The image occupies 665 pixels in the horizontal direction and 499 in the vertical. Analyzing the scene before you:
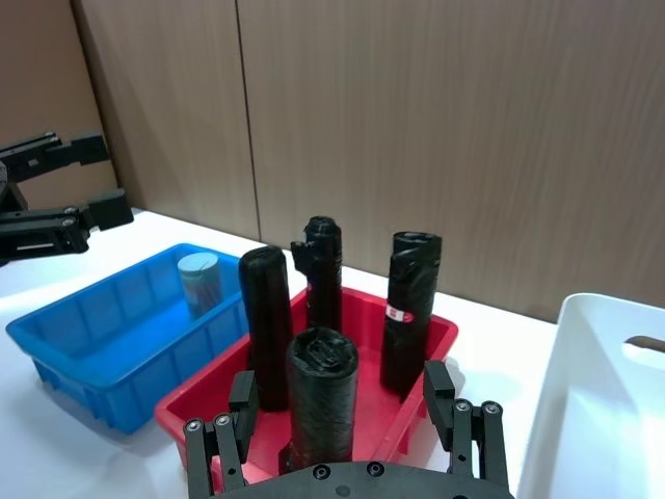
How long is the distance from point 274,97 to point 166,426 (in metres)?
0.477

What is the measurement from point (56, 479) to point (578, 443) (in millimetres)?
456

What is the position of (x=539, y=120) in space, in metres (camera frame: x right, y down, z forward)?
(0.230, -0.143, 0.446)

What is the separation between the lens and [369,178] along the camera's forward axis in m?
0.584

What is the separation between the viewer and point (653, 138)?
0.401 metres

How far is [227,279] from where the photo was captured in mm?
535

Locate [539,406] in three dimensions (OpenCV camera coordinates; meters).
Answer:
(0.146, 0.110, 0.284)

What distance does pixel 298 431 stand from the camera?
254 millimetres

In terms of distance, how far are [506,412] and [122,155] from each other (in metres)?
0.845

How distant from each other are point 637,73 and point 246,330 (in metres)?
0.488

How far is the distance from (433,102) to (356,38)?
128mm

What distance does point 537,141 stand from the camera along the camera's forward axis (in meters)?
0.455

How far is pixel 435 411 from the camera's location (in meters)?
0.143

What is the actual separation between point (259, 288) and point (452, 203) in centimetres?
30.8

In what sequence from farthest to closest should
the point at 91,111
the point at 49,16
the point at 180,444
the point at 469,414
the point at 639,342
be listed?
1. the point at 91,111
2. the point at 49,16
3. the point at 639,342
4. the point at 180,444
5. the point at 469,414

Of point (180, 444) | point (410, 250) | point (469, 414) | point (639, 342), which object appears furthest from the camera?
point (639, 342)

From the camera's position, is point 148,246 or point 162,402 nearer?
point 162,402

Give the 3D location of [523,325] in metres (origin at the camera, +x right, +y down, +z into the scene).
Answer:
(0.247, 0.097, 0.522)

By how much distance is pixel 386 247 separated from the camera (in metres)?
0.617

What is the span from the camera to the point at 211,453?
0.136 meters

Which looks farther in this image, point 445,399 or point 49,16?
point 49,16

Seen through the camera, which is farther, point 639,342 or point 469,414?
point 639,342

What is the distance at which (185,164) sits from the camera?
0.771 metres
